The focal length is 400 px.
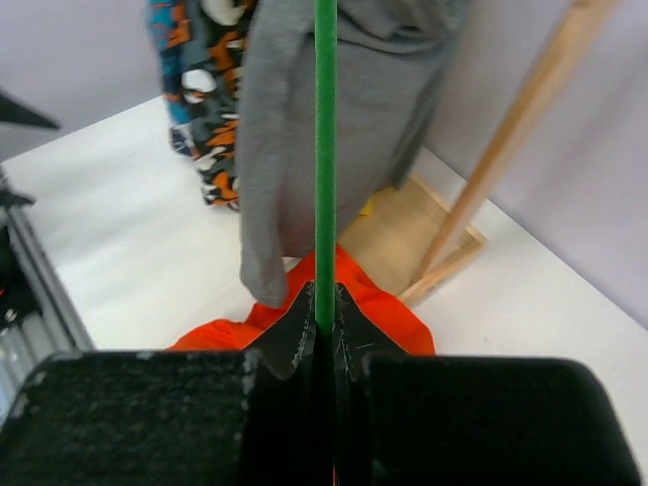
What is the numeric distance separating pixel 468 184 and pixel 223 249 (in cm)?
39.7

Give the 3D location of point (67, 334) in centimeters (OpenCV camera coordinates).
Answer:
(-38.3, 13.0, 57.4)

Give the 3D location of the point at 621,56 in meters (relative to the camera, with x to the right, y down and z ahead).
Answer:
(0.356, -0.231, 0.477)

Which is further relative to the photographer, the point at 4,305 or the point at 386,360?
the point at 4,305

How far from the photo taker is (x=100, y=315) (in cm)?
59.2

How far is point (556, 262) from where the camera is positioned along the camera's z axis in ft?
2.322

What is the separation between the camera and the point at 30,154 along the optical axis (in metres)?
0.718

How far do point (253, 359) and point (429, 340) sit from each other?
0.543 m

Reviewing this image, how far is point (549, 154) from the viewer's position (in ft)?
2.067

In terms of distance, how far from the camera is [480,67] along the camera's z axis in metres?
0.631

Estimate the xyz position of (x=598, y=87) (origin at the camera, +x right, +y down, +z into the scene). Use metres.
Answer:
(0.356, -0.209, 0.515)

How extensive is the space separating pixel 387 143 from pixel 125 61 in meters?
0.646

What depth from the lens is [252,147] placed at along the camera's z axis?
374 millimetres

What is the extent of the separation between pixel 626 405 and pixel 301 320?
2.341 ft

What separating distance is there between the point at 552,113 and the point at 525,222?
0.737 ft

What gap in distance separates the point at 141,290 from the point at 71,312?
10.3 cm

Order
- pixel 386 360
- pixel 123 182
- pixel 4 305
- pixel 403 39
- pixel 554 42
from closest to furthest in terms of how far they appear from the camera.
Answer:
pixel 386 360, pixel 554 42, pixel 403 39, pixel 4 305, pixel 123 182

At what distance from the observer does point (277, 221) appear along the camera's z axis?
0.478 metres

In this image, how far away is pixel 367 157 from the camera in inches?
20.81

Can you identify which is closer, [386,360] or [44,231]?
[386,360]

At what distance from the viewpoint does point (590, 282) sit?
70.0 centimetres

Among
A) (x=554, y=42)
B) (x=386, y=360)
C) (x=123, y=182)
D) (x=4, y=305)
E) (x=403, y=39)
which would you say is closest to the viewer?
(x=386, y=360)

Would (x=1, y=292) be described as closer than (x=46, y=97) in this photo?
Yes
